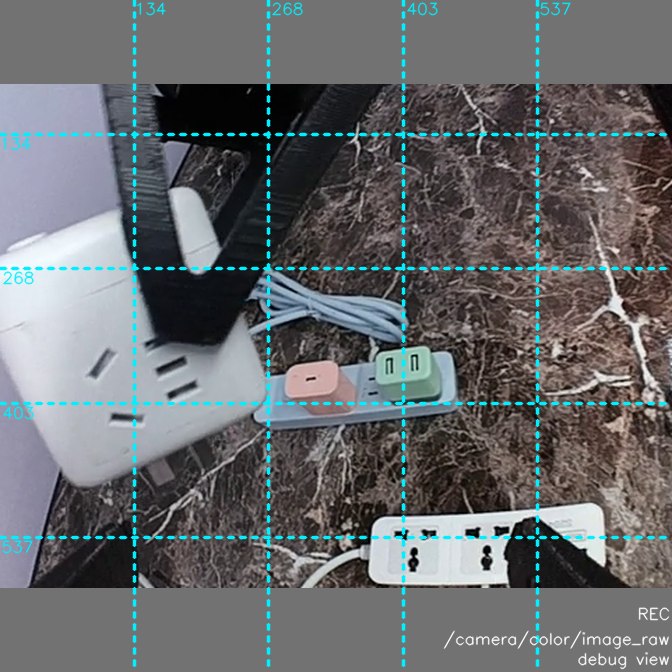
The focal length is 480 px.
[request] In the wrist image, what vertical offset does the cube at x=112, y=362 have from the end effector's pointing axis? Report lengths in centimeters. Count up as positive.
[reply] +4
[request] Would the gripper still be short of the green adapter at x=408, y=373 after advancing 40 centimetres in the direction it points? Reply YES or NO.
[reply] NO
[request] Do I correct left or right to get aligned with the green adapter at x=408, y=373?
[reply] right
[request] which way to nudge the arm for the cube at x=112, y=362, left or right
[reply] left
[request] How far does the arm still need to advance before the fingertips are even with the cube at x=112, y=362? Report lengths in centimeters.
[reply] 2
